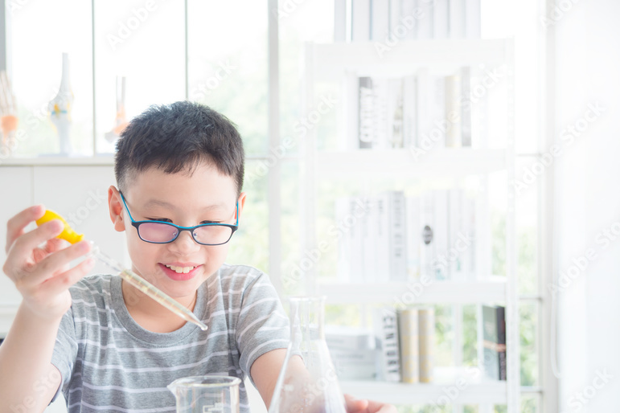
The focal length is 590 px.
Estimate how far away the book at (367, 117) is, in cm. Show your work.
Opposite edges: (367, 76), (366, 148)
Actual size: about 23.5 cm
Apparent size = sqrt((367 - 366)^2 + (148 - 76)^2) = 72 px
Depth = focal length * actual size / apparent size = 590 * 23.5 / 72 = 192.6 cm
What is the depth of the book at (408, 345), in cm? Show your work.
Opposite edges: (408, 308), (409, 383)
Actual size: about 23.8 cm
Apparent size = sqrt((409 - 408)^2 + (383 - 308)^2) = 75 px
Depth = focal length * actual size / apparent size = 590 * 23.8 / 75 = 187.2 cm
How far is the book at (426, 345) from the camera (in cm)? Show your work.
Opposite edges: (426, 307), (426, 382)
Actual size: about 24.1 cm
Apparent size = 382 - 307 = 75 px
Depth = focal length * actual size / apparent size = 590 * 24.1 / 75 = 189.6 cm
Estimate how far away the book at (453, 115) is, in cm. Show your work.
Opposite edges: (452, 75), (453, 147)
Actual size: about 23.4 cm
Apparent size = sqrt((453 - 452)^2 + (147 - 75)^2) = 72 px
Depth = focal length * actual size / apparent size = 590 * 23.4 / 72 = 191.8 cm
